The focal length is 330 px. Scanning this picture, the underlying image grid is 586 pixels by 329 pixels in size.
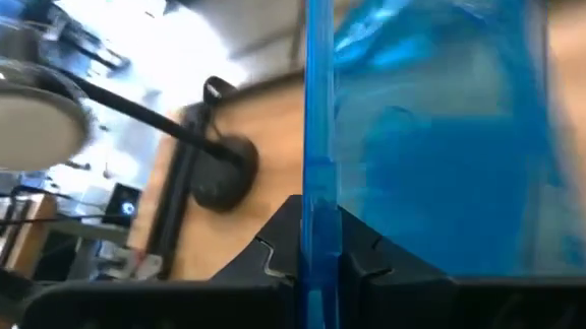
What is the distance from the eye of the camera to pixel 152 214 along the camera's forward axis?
59.9 cm

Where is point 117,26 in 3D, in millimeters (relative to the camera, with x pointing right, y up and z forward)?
(-1922, 1509, 3535)

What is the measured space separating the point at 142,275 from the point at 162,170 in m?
0.203

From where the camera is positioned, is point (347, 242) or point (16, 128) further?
point (16, 128)

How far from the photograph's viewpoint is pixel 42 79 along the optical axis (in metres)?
0.300

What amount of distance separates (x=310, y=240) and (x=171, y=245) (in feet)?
1.759

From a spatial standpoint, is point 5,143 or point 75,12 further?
point 75,12

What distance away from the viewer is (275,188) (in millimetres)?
452

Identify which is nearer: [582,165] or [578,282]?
[578,282]

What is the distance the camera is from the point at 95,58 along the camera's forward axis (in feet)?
11.512

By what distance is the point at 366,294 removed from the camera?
0.061 m

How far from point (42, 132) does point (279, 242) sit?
0.330 m

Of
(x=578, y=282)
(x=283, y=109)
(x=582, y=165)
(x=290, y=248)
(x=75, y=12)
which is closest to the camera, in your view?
(x=578, y=282)

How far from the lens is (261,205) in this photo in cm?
45.6

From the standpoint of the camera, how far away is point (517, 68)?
0.299 metres

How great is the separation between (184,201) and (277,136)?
214 mm

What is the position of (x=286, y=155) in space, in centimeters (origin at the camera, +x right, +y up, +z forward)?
(-0.9, 1.2, 45.9)

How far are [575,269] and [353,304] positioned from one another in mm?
248

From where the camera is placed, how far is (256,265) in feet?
0.204

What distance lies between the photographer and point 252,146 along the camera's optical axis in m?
0.506

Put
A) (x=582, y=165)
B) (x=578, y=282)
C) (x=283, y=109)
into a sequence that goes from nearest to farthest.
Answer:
(x=578, y=282) < (x=582, y=165) < (x=283, y=109)

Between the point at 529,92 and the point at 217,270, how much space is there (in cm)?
41.8

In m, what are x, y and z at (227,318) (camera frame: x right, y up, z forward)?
(-0.007, -0.016, 0.034)
